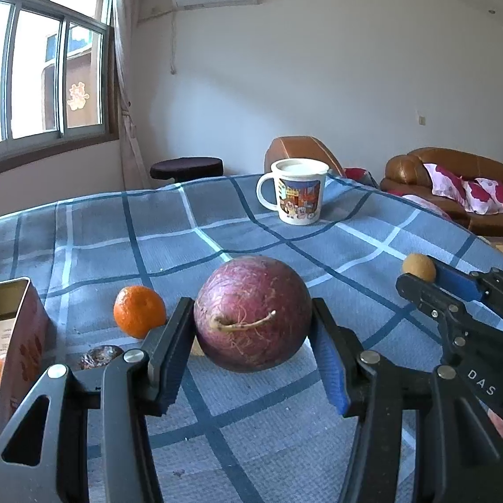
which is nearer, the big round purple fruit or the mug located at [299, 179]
big round purple fruit
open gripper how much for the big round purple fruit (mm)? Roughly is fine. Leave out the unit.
44
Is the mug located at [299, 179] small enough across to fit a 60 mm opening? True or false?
false
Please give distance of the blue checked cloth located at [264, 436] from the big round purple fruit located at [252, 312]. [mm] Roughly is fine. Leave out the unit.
112
